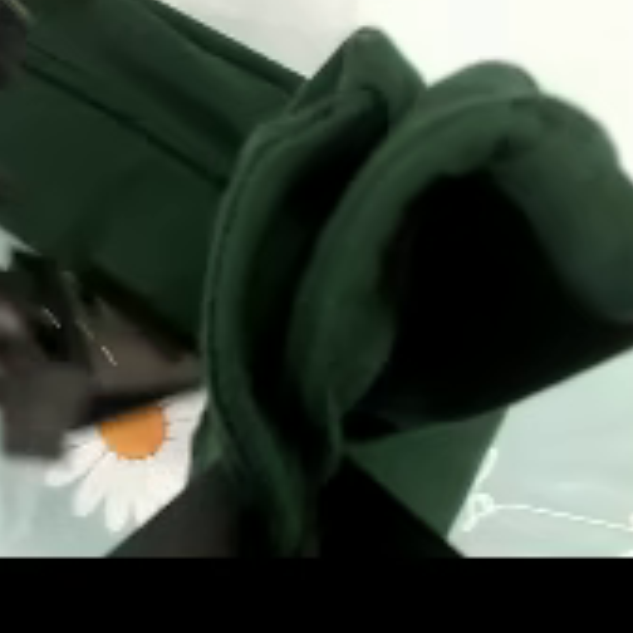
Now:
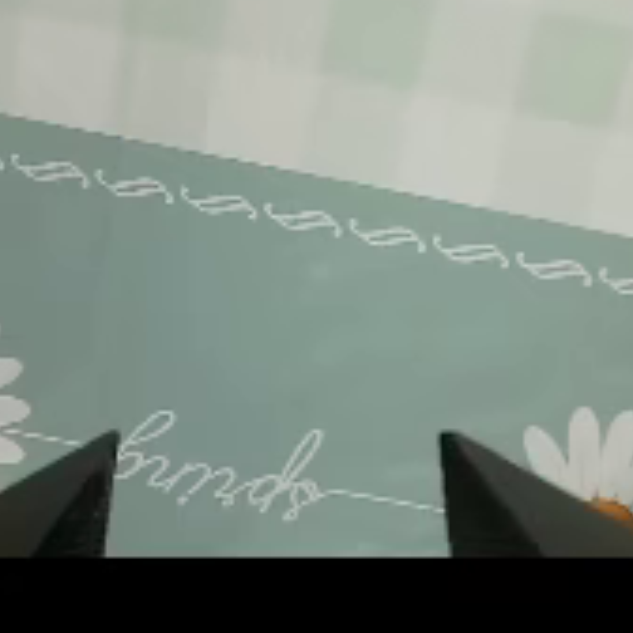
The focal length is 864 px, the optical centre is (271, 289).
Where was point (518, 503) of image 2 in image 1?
on the gripper
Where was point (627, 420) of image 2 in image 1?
out of view
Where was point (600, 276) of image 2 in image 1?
out of view
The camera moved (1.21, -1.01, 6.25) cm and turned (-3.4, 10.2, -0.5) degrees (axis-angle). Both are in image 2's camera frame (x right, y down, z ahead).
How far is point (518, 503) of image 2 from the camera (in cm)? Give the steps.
Same point in image 1: it moves with the camera, so can't triangulate
Depth by eye: about 15.3 cm
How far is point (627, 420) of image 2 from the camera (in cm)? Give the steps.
Same point in image 1: out of view, so can't triangulate
Depth by eye: about 37.4 cm
